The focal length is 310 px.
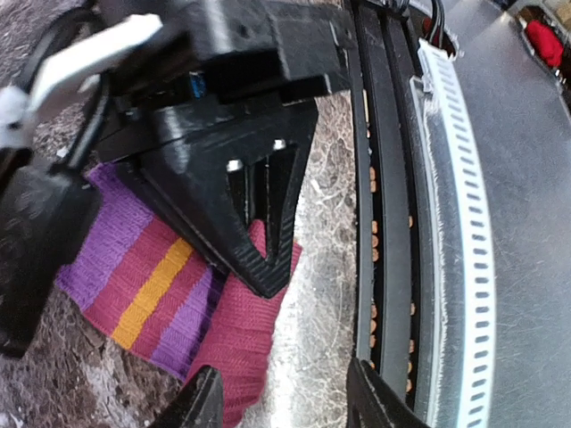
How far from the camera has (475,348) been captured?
0.563 ft

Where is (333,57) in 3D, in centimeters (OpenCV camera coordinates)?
(1.5, -4.3, 7.6)

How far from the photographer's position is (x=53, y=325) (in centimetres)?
11.6

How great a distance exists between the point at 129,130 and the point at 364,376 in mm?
94

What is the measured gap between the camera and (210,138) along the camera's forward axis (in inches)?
3.14

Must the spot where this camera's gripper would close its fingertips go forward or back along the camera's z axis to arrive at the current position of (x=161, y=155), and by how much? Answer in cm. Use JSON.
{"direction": "back", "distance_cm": 1.8}

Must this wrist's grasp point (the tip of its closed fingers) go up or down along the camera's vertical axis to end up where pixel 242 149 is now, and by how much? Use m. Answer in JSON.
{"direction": "up", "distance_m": 0.072}

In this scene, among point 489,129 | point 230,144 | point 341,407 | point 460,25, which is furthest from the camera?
point 460,25

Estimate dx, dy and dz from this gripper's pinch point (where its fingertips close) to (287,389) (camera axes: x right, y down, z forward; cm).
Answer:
(0.3, 3.7, 4.9)

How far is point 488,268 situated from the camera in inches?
7.61

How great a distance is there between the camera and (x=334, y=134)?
19.1 centimetres

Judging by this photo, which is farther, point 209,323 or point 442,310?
point 442,310

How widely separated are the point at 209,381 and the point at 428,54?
322 millimetres

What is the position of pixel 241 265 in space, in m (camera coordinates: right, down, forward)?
(-0.013, 0.018, 0.111)

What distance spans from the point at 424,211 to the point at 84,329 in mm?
214

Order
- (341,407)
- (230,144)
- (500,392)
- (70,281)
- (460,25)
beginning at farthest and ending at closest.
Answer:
(460,25)
(500,392)
(341,407)
(70,281)
(230,144)

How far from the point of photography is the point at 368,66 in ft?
0.729

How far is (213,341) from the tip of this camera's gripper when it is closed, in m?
0.039

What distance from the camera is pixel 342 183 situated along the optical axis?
18.1cm

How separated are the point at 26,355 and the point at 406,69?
0.338 metres

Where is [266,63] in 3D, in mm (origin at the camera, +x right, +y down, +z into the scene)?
(-3, -36, 66)

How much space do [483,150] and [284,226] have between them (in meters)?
0.221

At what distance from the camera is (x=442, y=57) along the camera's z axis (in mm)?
260

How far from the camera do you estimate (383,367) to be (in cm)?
15.5

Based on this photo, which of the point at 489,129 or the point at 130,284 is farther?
the point at 489,129

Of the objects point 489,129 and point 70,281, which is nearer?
point 70,281
